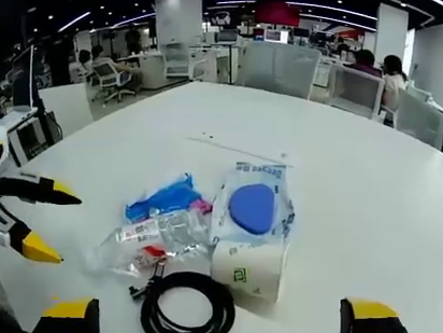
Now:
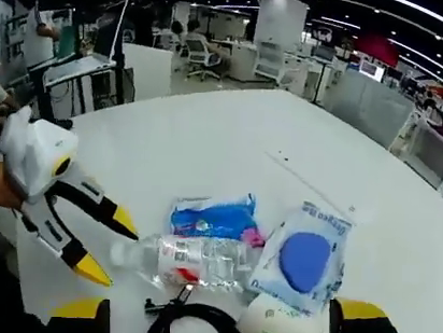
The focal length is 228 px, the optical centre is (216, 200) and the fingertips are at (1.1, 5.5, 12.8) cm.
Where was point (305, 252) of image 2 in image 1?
[252, 201]
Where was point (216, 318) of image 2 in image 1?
[195, 281]
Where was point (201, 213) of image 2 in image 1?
[149, 202]
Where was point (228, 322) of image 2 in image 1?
[205, 280]
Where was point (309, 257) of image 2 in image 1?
[256, 203]
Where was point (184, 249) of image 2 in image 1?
[144, 231]
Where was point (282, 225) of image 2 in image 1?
[222, 187]
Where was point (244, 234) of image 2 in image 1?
[192, 206]
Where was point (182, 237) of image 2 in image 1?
[138, 223]
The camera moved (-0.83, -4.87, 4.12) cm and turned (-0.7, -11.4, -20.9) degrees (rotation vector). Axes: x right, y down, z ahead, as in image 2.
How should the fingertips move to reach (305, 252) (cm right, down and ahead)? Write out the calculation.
Match in image 1: (252, 201)
Lens distortion: too large to triangulate
Depth by eye: about 32.9 cm
Right of the camera: about 13.9 cm
Down from the camera: about 8.2 cm
Offset = (right, down, depth) - fingertips = (13.9, 8.2, 32.9) - (1.1, 5.5, 12.8) = (12.8, 2.7, 20.1) cm
Would closing now pinch that exact spot? no
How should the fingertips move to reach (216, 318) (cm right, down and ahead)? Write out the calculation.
Match in image 1: (195, 281)
Lens distortion: too large to triangulate
Depth by eye: about 25.1 cm
Right of the camera: about 0.0 cm
Down from the camera: about 14.4 cm
Offset = (right, down, depth) - fingertips = (0.0, 14.4, 25.1) - (1.1, 5.5, 12.8) = (-1.1, 8.9, 12.3) cm
Would closing now pinch that exact spot? no
